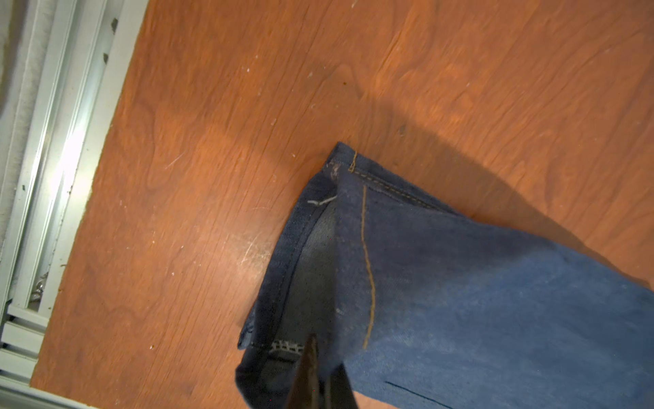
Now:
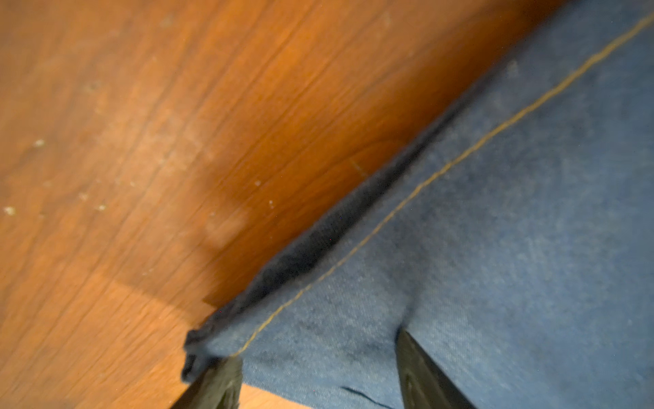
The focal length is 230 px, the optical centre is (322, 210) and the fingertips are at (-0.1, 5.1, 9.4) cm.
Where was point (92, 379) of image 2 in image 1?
[200, 364]
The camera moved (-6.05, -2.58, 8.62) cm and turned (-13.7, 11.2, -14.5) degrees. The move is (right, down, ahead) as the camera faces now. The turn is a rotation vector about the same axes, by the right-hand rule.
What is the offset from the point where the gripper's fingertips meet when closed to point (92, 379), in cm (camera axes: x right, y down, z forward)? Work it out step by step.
Match in image 1: (200, 364)
Lens distortion: small
With the camera's turn undone = (200, 364) rotated by (13.7, -11.2, 14.5) degrees = (123, 270)
Shift in y = 270 − 379 = -109 px
Pixels from centre = 270 − 210 = 60 px
Depth = (focal length × move down − pixels from centre × move ahead) ÷ shift = (230 × (-2.58) − 60 × 8.62) ÷ (-109) = (-593.4 − 517.2) ÷ (-109) = -1110.6 ÷ (-109) = 10.2 cm
Right of the camera ≈ -10.3 cm
Down from the camera ≈ 7.0 cm
Offset = (right, down, depth) − fingertips = (-10.3, 7.0, 10.2) − (-0.1, 5.1, 9.4) = (-10.2, 1.9, 0.8) cm
Would the fingertips close on that exact spot? no
